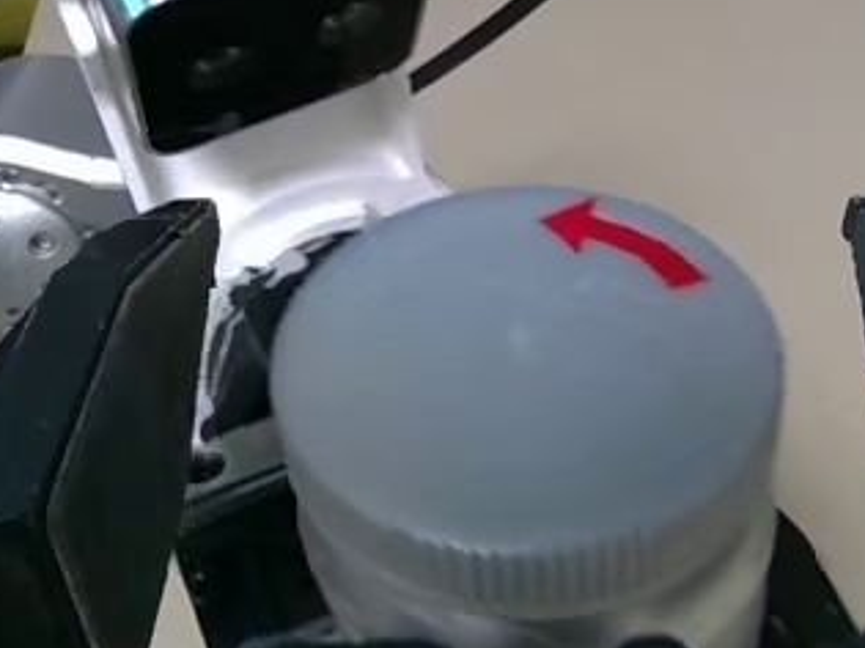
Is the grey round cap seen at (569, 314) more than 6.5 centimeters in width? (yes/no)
No.
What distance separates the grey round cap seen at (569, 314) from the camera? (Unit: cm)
11.3 centimeters.
